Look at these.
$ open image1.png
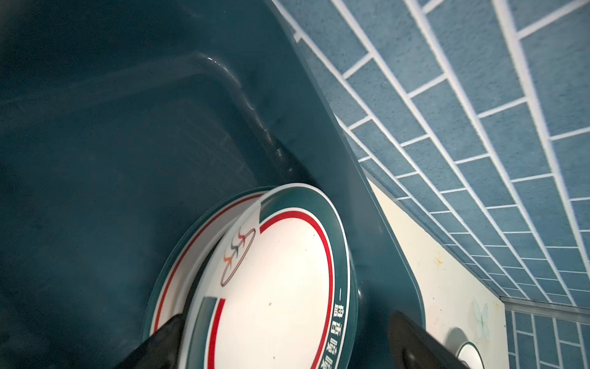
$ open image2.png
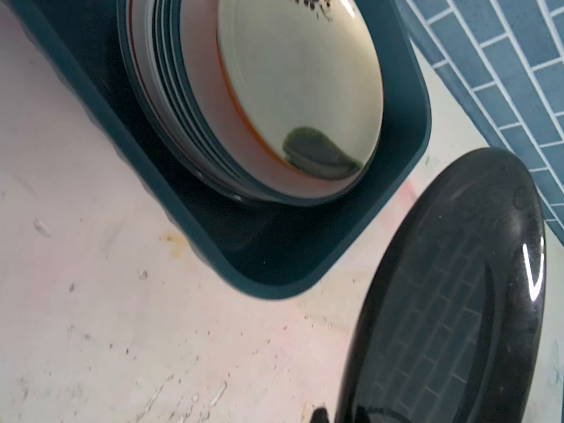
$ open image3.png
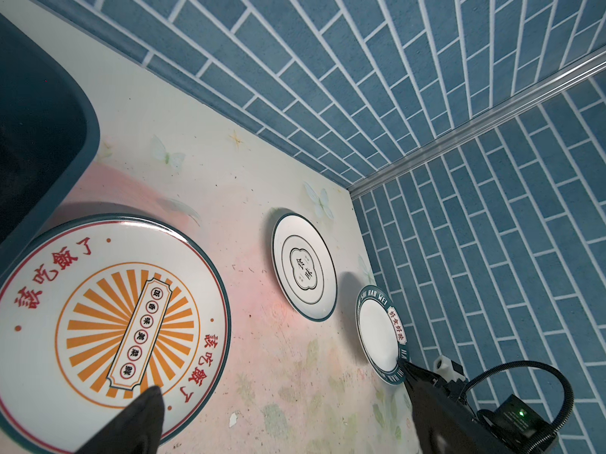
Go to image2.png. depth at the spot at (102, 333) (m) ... 0.225
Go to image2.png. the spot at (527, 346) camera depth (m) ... 0.151
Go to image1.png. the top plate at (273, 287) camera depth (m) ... 0.161
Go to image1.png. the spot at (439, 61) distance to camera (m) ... 0.189
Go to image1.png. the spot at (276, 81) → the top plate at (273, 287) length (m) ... 0.160
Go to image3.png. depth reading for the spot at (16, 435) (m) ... 0.127
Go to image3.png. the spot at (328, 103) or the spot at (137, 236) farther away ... spot at (328, 103)
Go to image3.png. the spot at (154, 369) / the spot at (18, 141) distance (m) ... 0.197
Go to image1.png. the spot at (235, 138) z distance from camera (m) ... 0.196
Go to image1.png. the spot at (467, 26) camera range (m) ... 0.164
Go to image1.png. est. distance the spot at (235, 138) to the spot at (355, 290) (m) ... 0.191
